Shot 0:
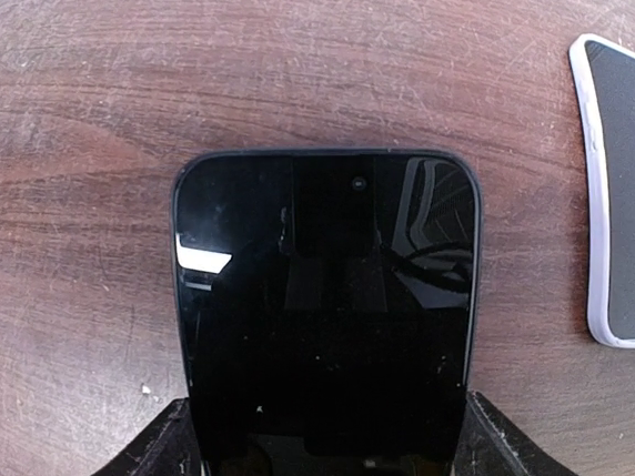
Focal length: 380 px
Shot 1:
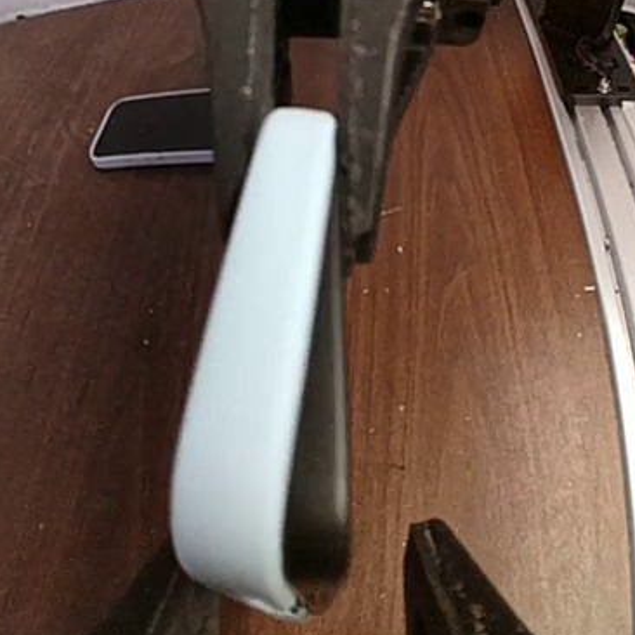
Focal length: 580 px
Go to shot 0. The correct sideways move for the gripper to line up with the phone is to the right.
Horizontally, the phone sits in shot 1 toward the left.
